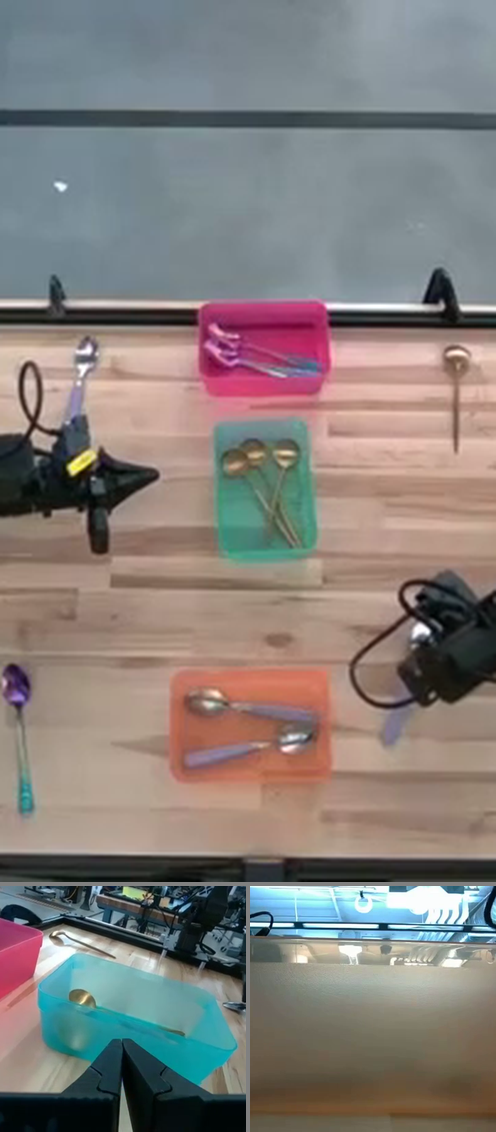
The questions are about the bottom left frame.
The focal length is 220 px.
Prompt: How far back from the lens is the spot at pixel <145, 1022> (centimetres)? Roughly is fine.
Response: approx. 32 cm

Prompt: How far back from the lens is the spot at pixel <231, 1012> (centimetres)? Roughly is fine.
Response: approx. 42 cm

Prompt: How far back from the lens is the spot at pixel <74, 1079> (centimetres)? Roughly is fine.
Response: approx. 20 cm

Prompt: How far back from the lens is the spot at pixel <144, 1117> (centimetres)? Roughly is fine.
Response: approx. 7 cm

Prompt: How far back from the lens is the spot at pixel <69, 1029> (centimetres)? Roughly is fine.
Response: approx. 20 cm

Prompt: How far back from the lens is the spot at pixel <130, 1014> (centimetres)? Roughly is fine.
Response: approx. 32 cm

